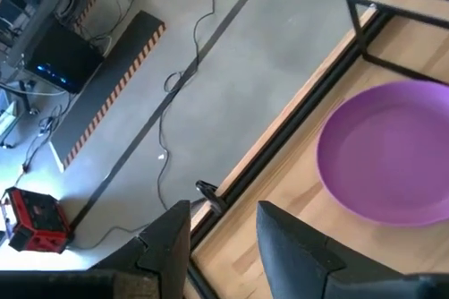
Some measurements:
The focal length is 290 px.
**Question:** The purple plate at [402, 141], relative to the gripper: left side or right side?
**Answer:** Right!

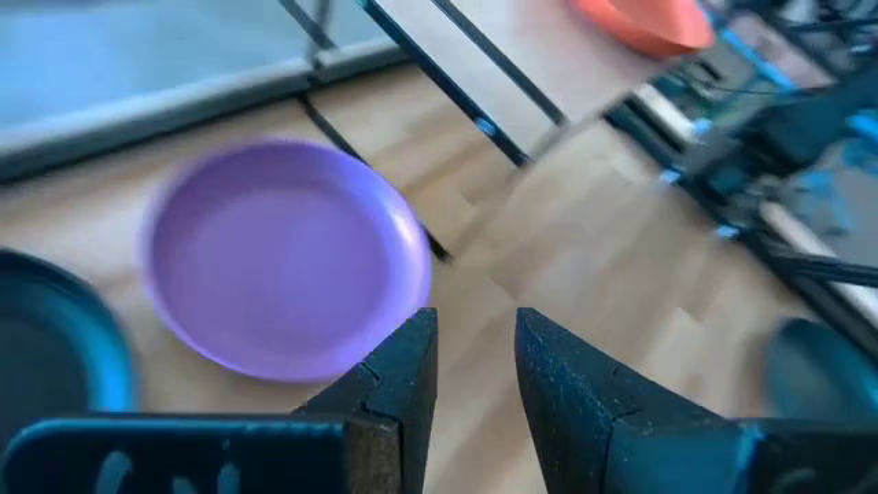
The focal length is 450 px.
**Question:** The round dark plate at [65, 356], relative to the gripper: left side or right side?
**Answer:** Left!

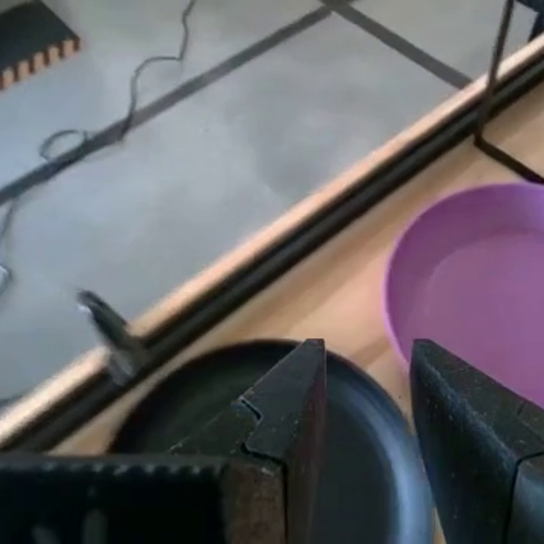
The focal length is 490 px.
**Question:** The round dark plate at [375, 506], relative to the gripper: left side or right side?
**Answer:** Right!

